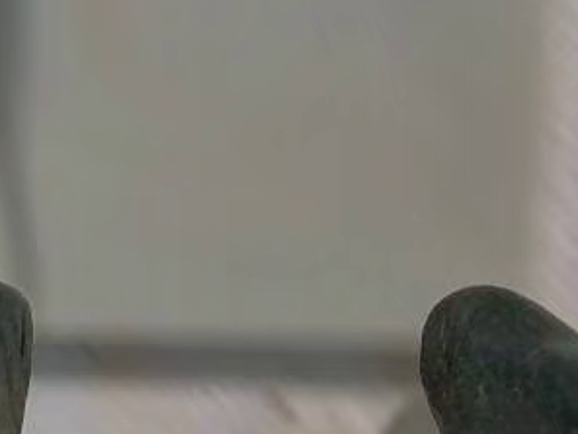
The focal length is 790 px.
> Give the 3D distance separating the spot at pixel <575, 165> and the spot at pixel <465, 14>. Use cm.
2.4cm
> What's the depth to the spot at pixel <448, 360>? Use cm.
10.3cm
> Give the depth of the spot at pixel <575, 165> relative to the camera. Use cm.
10.6cm
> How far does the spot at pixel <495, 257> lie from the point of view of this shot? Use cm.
10.9cm
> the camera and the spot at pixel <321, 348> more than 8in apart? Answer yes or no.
No
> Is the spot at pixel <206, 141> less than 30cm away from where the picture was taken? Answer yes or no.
Yes
